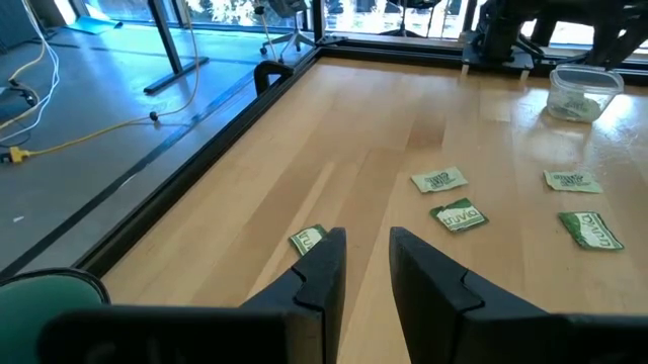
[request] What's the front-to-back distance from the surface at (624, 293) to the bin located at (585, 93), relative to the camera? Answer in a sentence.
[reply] Compared with the surface at (624, 293), the bin located at (585, 93) is farther from the lens by 7.3 inches.
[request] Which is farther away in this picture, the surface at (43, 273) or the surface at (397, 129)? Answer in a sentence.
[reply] Between the surface at (43, 273) and the surface at (397, 129), the object deeper in the scene is the surface at (397, 129).
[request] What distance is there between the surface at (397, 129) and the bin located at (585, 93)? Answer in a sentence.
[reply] distance from the surface at (397, 129) to the bin located at (585, 93) is roughly 10.6 inches
